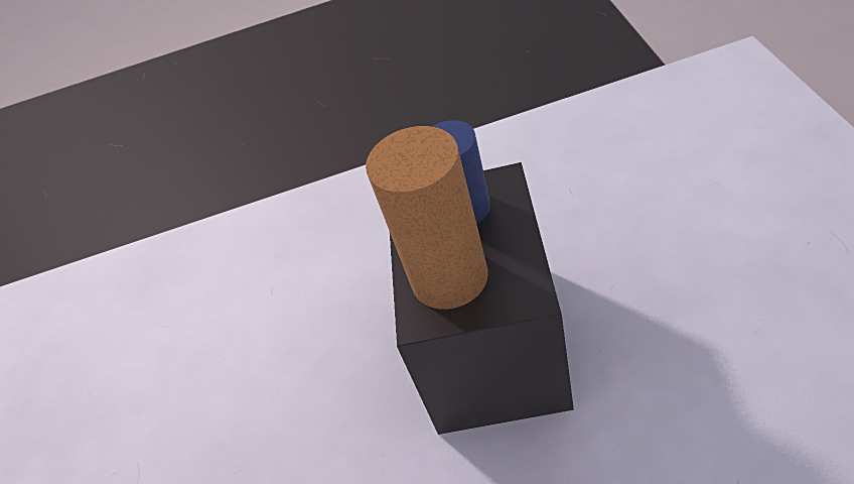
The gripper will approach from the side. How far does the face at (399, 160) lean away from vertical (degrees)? About 90°.
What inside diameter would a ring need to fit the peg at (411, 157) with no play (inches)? About 1.3 inches.
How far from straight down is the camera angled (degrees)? About 42°.
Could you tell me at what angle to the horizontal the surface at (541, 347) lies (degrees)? About 90°.
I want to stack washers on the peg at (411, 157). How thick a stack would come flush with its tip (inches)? About 2.7 inches.
